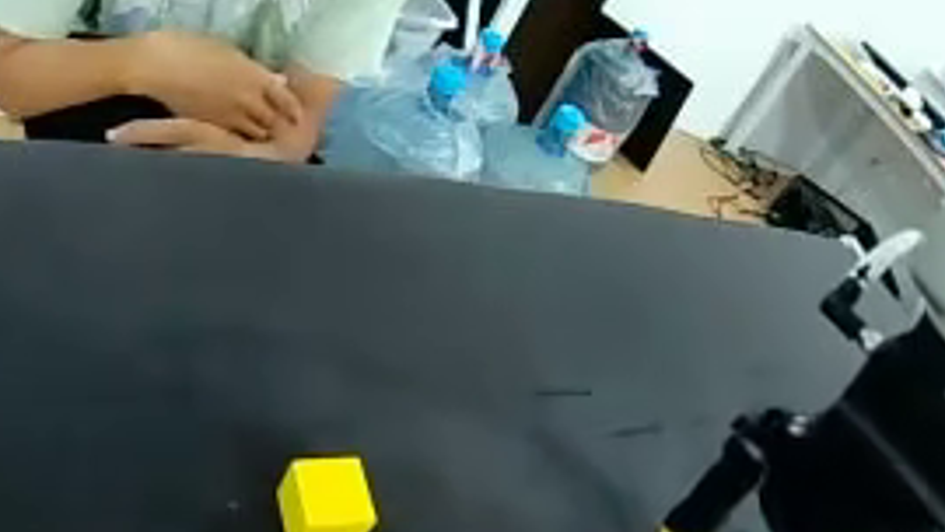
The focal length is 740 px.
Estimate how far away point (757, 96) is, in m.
2.770
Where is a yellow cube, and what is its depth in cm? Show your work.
Pixel: (323, 498)
Edges: (282, 509), (373, 501)
Apparent size = √((373 − 282)² + (509 − 501)²) = 91 px
Physical size ≈ 3.7 cm
Distance from the camera = focal length × physical size ÷ apparent size = 740 × 3.7 ÷ 91 = 30.1 cm
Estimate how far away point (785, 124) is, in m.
2.942
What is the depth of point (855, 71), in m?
2.344
